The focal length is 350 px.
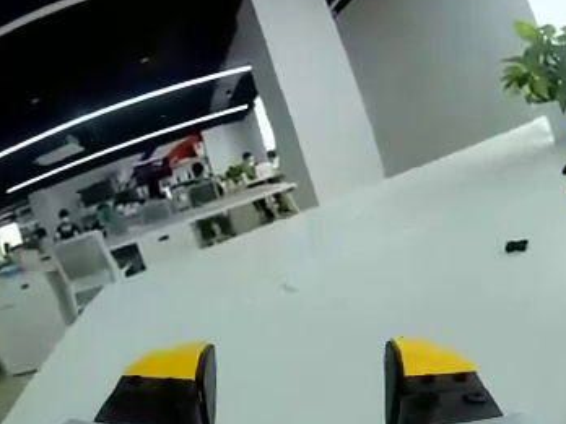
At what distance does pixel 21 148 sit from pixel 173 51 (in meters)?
2.790

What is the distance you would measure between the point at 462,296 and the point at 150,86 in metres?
4.983

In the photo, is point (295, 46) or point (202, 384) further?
point (295, 46)

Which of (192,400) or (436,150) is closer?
(192,400)

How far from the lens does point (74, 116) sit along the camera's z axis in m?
4.108

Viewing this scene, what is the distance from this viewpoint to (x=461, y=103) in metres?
2.748

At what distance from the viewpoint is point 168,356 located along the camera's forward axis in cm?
9.5

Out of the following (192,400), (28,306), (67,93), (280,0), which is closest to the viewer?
(192,400)

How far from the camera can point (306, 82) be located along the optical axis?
3.286 meters

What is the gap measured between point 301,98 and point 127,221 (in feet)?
6.655

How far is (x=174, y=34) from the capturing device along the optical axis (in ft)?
11.489

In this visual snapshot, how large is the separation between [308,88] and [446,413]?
3.487m

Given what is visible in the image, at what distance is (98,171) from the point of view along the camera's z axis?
4608 mm

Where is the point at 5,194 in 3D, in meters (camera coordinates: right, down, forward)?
(-4.428, -0.172, 4.152)

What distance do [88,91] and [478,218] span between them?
4.757 metres

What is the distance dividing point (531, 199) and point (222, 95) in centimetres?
511.0

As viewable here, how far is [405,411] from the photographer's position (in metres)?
0.070

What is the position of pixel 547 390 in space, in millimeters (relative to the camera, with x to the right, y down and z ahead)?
(137, 98, 121)

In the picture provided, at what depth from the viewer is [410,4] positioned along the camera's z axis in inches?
109.25

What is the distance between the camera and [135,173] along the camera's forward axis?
4655mm

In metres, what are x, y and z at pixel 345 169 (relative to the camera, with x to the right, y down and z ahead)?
(0.648, -0.433, 3.495)

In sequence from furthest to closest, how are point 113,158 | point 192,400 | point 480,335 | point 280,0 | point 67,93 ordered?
1. point 113,158
2. point 67,93
3. point 280,0
4. point 480,335
5. point 192,400

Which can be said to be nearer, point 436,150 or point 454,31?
point 454,31
